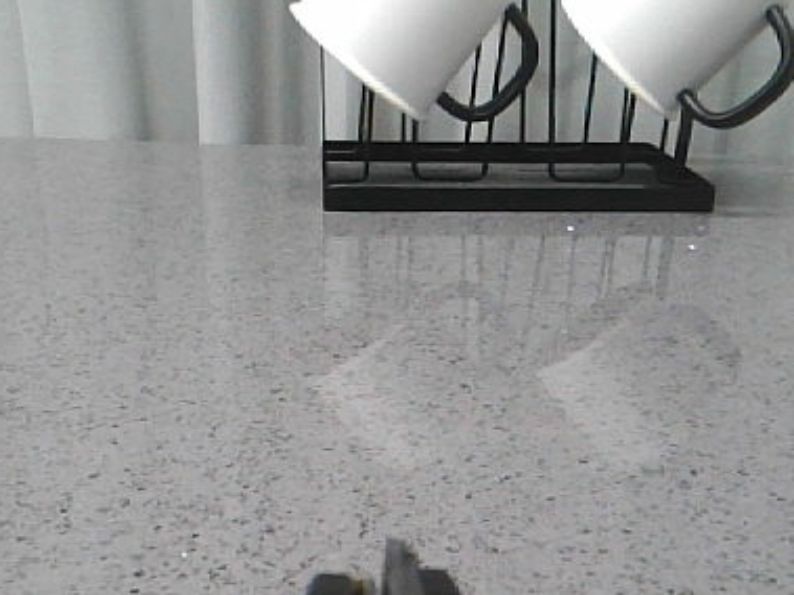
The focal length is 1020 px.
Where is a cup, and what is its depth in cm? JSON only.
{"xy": [401, 13], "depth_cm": 50.4}
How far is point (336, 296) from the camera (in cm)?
45.7
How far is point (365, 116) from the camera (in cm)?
69.3
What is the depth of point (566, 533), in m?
0.283
